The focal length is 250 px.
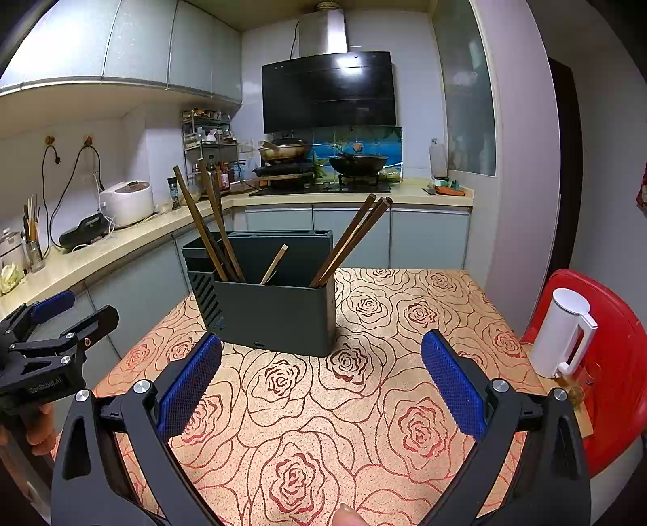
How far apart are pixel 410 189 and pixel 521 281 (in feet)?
2.446

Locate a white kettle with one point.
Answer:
(562, 332)

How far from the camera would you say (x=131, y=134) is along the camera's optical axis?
96.4 cm

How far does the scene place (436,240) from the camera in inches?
42.57

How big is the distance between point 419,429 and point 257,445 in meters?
0.177

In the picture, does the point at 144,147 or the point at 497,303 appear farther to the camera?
the point at 144,147

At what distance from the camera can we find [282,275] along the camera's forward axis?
1.139 feet

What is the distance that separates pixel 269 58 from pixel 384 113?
97.0 centimetres

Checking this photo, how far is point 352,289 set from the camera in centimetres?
52.1

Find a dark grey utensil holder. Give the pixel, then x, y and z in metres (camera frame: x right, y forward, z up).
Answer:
[271,308], at (-0.065, 0.321, -0.056)

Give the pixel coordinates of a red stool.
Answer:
(607, 364)

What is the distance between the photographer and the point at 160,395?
0.206 ft

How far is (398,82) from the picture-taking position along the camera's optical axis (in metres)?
1.247

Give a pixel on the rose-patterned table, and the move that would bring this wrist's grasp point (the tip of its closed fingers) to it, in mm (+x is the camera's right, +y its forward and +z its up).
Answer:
(324,425), offset (2, 107, -141)

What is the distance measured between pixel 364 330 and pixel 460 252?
0.928m

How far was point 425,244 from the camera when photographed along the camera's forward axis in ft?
3.621

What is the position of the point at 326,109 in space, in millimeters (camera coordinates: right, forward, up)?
(32, 1331, 965)

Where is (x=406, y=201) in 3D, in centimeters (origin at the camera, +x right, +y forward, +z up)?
(38.4, 104.6, 28.8)

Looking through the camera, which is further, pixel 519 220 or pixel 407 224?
pixel 407 224

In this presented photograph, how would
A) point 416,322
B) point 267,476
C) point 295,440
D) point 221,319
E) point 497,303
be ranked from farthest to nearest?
point 497,303 → point 416,322 → point 221,319 → point 295,440 → point 267,476

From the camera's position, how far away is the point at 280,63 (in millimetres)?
1234
